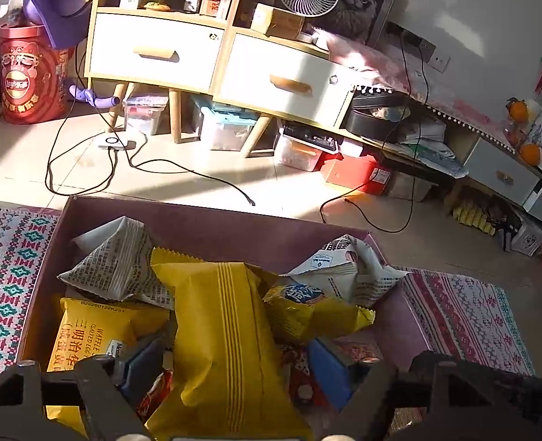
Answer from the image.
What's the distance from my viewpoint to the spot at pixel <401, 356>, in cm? 23.4cm
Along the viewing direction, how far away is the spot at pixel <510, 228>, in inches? 54.3in
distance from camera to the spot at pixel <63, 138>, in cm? 90.7cm
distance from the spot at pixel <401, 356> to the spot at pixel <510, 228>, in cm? 155.8cm
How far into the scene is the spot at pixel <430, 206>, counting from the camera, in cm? 135.6cm
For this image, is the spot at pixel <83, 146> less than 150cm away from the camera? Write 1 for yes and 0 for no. 1
